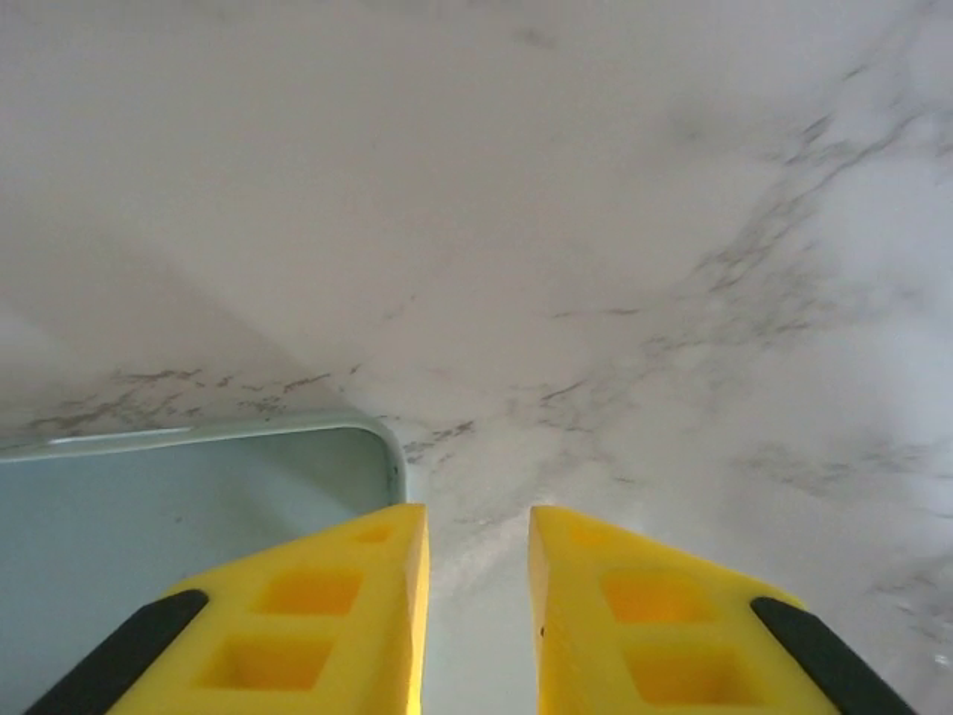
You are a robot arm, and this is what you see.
- Straight-line distance, gripper fingertips to the pale green case located at 179,499?
- 0.063 m
